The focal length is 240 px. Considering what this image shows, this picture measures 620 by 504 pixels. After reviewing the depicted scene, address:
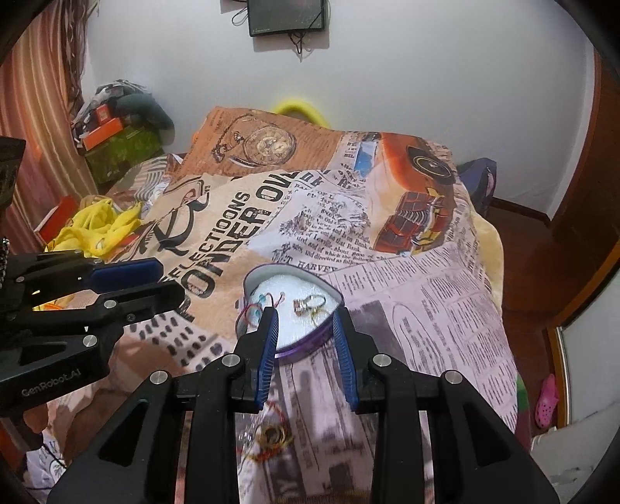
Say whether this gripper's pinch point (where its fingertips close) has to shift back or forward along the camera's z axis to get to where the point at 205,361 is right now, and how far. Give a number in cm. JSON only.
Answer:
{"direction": "forward", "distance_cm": 7.1}

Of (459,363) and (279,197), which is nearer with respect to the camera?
(459,363)

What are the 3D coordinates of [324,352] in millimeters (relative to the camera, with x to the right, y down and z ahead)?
(20, 88, 207)

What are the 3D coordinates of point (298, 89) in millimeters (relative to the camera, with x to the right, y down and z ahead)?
(-23, -931, 1102)

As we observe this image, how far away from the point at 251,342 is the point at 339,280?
0.187 meters

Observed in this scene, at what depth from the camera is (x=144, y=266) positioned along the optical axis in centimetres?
13.3

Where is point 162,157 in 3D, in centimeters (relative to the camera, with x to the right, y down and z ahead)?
(-63.2, -44.7, 88.3)

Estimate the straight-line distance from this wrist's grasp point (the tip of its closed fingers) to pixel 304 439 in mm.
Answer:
108

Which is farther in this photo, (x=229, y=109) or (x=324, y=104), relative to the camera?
(x=324, y=104)

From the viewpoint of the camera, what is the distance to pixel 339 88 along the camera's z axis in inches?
41.62

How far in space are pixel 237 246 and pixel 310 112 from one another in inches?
47.41

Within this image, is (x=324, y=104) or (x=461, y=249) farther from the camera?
(x=324, y=104)

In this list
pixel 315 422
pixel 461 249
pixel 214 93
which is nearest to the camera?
pixel 315 422

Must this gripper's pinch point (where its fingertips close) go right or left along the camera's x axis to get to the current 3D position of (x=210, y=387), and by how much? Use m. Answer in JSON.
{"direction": "left", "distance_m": 0.030}

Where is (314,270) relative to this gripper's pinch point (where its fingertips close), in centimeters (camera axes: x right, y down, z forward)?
(1.3, -2.0, 15.1)

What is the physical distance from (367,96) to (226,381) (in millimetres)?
1397

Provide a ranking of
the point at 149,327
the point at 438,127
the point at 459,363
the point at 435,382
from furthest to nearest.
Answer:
the point at 438,127
the point at 149,327
the point at 459,363
the point at 435,382

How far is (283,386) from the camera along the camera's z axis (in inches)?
7.21

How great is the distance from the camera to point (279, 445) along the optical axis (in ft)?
0.475

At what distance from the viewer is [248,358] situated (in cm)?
8.0

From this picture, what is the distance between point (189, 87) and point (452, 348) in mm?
1740

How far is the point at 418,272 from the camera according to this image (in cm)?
26.4

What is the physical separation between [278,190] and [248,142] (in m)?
0.274

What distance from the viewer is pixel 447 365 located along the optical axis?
0.181 m

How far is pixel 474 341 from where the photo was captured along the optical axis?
7.65 inches

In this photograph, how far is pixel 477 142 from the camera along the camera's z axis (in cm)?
103.8

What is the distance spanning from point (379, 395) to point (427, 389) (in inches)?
0.69
